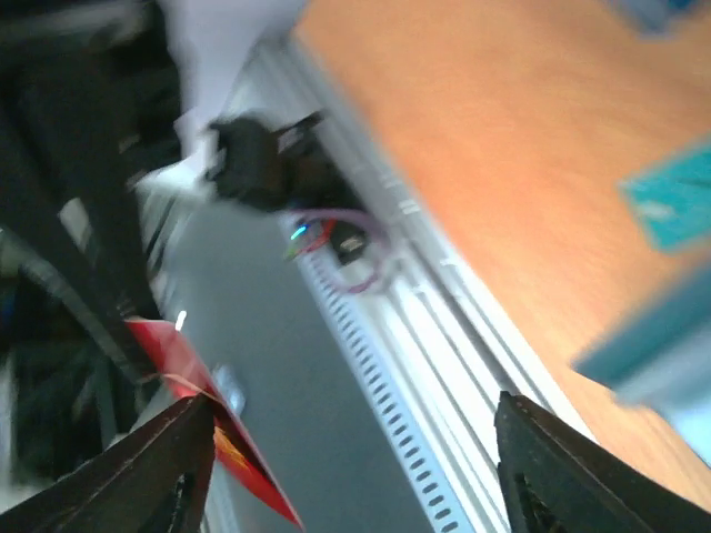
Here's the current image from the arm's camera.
Q1. Would the red card at (163, 343) need a longer hook than the teal card at (668, 197) to pull it in to the camera?
A1. No.

Q2. Pulled directly away from the camera, would the teal card at (668, 197) lead the way ahead of the red card at (163, 343)?
A2. Yes.

Q3. An instruction says 'move ___ from the teal card at (668, 197) to reach the red card at (163, 343)' in the camera's view. Which word would make it wrong, right or left?
A3. Right.

Q4. If the teal card at (668, 197) and the red card at (163, 343) traded places, would the red card at (163, 343) then be on the right or left of the teal card at (668, 197) in the photo?
A4. Right.

